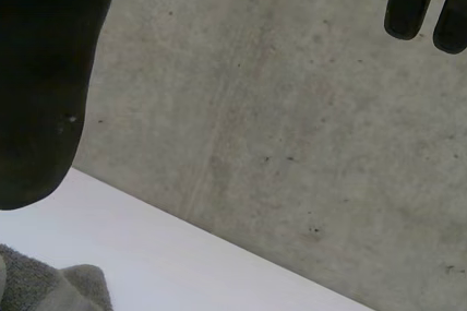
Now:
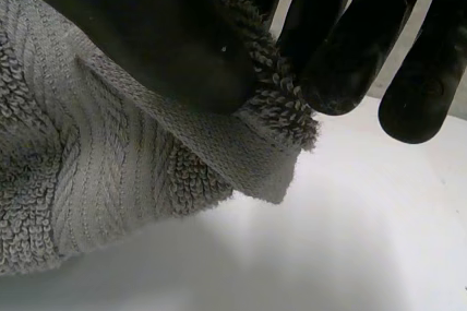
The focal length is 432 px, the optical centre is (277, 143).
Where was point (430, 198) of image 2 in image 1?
out of view
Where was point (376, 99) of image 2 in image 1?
out of view
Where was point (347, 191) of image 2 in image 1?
out of view
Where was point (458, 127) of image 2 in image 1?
out of view
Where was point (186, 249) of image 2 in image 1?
out of view
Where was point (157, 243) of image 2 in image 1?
out of view
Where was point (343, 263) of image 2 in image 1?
out of view
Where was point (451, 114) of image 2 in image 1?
out of view
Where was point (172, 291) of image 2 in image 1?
out of view
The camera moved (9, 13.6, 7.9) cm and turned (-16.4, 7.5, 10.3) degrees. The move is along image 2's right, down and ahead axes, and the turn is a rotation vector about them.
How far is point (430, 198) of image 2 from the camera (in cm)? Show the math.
Match in image 1: out of view, so can't triangulate
Depth: about 35.2 cm
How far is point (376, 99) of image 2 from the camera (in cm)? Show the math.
Match in image 1: out of view, so can't triangulate
Depth: about 62.1 cm
